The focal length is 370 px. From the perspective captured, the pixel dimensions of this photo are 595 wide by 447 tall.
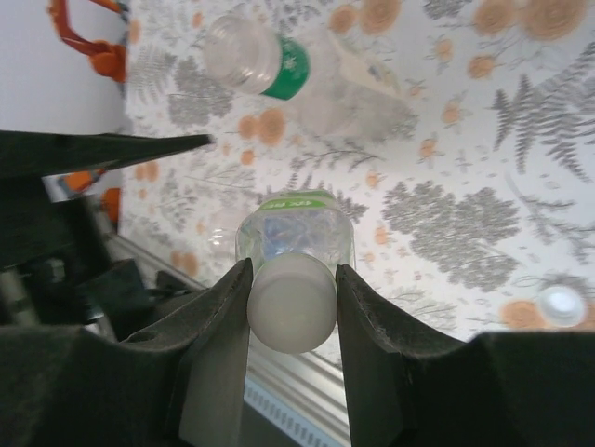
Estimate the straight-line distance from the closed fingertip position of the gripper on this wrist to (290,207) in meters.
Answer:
0.033

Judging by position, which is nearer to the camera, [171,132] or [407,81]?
[407,81]

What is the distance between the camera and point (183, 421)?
0.063 m

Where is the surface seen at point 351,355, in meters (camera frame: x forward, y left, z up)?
(0.100, -0.014, -0.036)

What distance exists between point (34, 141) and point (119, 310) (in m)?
0.106

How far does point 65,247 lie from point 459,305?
31.2 centimetres

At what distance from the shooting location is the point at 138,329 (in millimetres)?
220

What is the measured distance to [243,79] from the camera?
0.711ft

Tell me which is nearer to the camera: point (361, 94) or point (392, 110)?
point (361, 94)

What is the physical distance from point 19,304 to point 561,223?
0.354m

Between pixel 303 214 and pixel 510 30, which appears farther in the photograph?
pixel 510 30

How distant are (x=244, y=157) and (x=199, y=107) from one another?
0.119 metres

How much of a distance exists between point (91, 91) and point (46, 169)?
0.613 metres

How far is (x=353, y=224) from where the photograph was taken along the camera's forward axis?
0.394 m

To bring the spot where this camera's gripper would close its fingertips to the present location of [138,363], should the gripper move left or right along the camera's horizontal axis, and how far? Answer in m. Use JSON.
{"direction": "left", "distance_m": 0.019}

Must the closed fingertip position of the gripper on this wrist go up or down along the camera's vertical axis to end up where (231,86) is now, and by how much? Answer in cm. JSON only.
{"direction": "up", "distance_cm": 10.2}

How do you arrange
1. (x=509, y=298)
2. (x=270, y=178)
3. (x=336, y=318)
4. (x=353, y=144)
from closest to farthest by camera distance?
(x=336, y=318), (x=509, y=298), (x=353, y=144), (x=270, y=178)

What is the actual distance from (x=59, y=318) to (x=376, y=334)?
0.185 metres

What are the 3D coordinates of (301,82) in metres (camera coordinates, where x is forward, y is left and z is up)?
(0.238, -0.002, 0.091)

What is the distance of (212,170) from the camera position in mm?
530

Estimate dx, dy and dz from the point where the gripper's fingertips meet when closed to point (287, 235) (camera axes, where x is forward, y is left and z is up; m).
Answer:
(0.007, 0.003, 0.014)

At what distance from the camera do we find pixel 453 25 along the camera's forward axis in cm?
31.5

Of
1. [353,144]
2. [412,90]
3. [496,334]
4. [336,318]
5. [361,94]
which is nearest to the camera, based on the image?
[496,334]

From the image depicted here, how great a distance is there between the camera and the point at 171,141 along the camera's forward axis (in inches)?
8.35

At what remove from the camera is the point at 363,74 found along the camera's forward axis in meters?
0.272

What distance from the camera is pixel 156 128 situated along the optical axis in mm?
609

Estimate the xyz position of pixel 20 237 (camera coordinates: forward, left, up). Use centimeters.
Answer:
(17.0, 13.1, -0.7)
